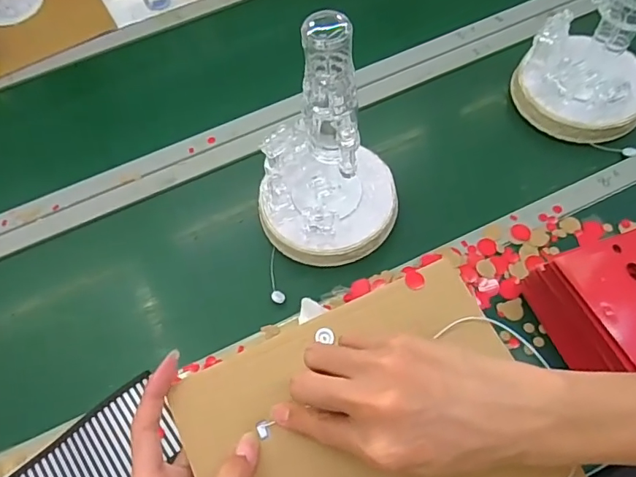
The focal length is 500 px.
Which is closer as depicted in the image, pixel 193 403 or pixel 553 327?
pixel 193 403

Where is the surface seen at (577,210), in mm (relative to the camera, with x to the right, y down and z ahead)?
(398, -42, 770)

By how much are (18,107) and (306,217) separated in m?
0.717

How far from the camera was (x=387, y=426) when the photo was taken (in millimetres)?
244

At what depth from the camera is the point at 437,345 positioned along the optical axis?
27.8 cm

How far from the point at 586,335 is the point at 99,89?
3.287ft

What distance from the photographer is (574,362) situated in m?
0.635

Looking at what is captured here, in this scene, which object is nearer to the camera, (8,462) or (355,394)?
(355,394)

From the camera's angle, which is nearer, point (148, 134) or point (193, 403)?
point (193, 403)

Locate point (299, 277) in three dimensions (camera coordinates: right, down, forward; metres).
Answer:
(-0.028, 0.060, 0.747)

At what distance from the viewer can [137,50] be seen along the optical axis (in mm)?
1035

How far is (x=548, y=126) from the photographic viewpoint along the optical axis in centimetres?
85.6

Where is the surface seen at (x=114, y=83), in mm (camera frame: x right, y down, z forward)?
(-433, -328, 1053)

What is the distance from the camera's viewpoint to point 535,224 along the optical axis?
2.510 ft

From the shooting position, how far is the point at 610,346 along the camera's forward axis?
574 millimetres

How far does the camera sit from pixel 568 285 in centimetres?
61.3

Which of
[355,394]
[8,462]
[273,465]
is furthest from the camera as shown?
[8,462]

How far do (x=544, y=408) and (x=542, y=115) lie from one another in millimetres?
715

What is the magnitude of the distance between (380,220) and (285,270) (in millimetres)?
161

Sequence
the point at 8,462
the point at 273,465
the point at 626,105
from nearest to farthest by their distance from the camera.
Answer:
the point at 273,465 → the point at 8,462 → the point at 626,105

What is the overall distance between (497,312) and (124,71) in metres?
0.875

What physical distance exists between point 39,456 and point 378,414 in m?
0.581

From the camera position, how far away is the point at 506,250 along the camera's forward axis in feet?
2.445
